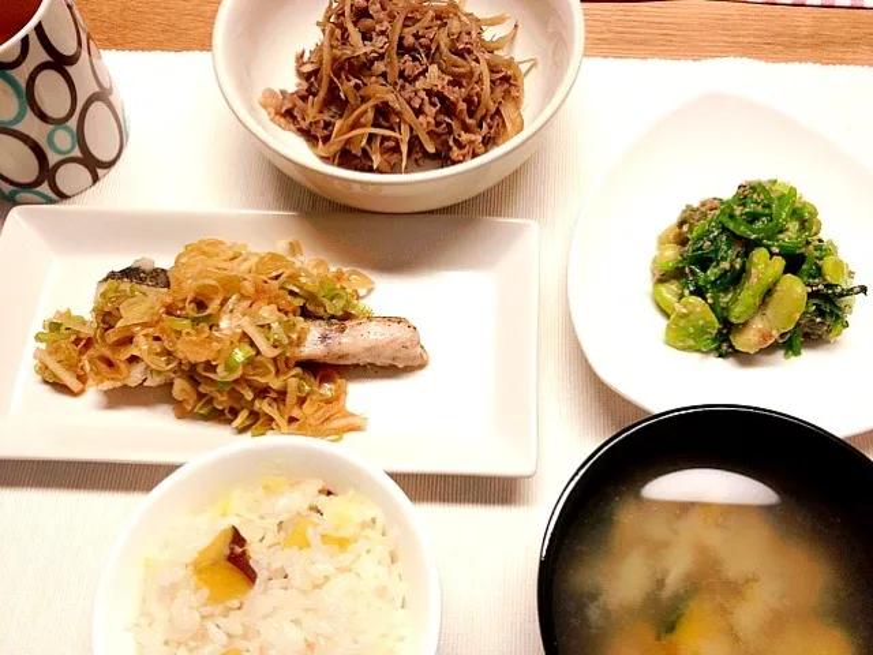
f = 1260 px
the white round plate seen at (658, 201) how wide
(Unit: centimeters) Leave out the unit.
12.2
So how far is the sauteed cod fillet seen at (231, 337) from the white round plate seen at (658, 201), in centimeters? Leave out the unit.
17.9
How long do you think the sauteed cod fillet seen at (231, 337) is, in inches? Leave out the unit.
5.6
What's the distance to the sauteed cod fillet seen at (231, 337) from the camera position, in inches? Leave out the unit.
18.4
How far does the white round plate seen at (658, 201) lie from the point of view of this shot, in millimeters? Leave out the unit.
509
